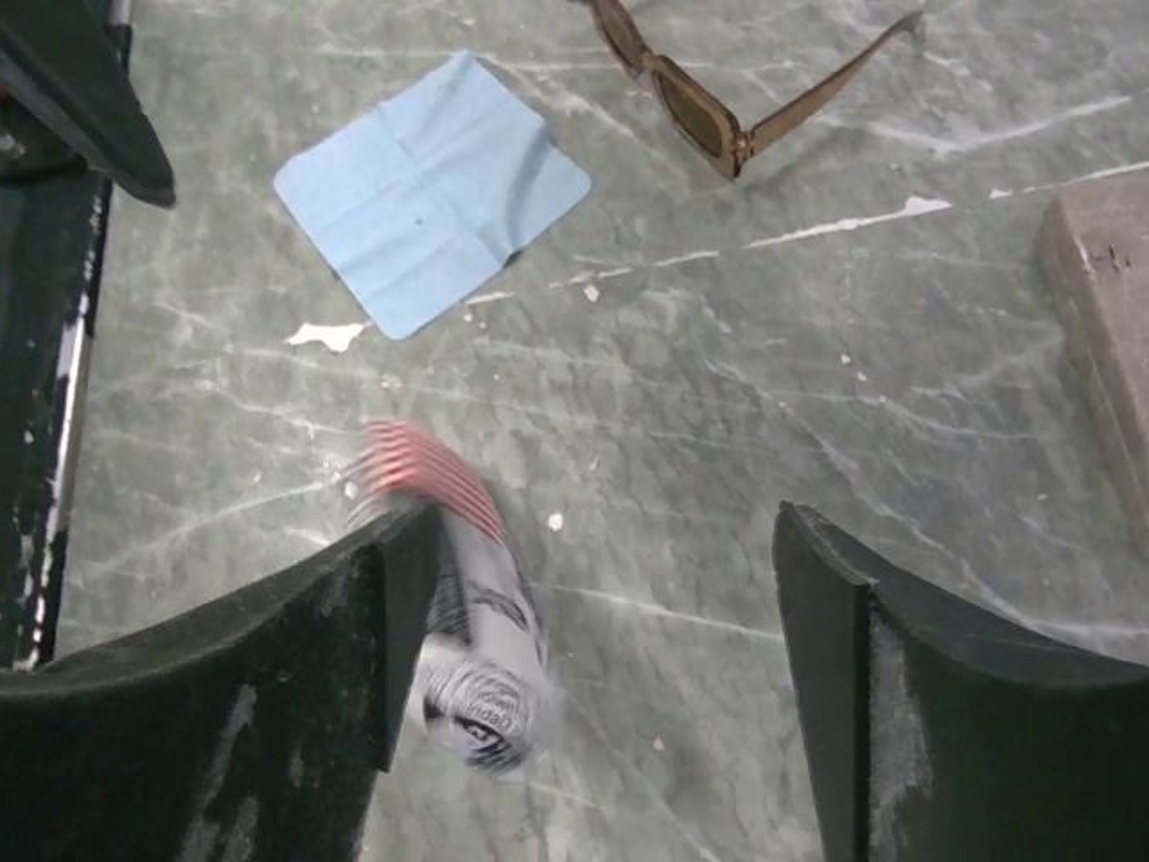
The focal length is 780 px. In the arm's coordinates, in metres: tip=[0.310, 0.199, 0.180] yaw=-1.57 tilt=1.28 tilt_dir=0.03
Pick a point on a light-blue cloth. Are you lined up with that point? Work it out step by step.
Light-blue cloth: pixel (438, 184)
Spot straight below the gripper: (662, 646)
Gap right in the picture ≈ -0.116 m
Gap up in the picture ≈ 0.235 m
Picture right, in the arm's axes = (cos(yaw), sin(yaw)) = (cos(-1.57), sin(-1.57)) = (0.001, -1.000)
Picture up, in the arm's axes = (-sin(yaw), cos(yaw)) = (1.000, 0.001)
Move = gap right × picture right + gap up × picture up = -0.116 × (0.001, -1.000) + 0.235 × (1.000, 0.001) = (0.235, 0.116) m
Target = tip + move = (0.310, 0.199) + (0.235, 0.116) = (0.545, 0.315) m
Distance to move = √(0.235² + 0.116²) = 0.262 m
Lined up (within 0.02 m)? 0.262 ≥ 0.02, so no
